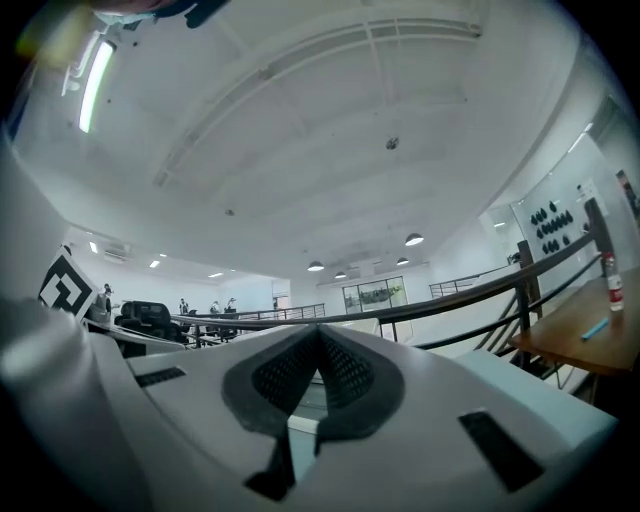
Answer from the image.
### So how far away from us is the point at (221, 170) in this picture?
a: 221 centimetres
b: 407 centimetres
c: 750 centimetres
a

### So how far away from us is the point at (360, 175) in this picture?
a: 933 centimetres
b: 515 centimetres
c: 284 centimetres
c

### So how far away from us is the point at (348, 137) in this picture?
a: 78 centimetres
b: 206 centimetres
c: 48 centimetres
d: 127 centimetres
b

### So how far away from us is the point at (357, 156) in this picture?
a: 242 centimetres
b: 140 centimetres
a

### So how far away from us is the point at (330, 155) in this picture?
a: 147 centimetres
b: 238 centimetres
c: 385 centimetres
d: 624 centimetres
b

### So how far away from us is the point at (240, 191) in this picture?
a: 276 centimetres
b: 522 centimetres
a

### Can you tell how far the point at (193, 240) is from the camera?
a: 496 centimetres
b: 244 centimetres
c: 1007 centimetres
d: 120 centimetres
b

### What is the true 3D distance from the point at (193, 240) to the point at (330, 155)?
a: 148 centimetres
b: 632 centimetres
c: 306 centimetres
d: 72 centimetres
c

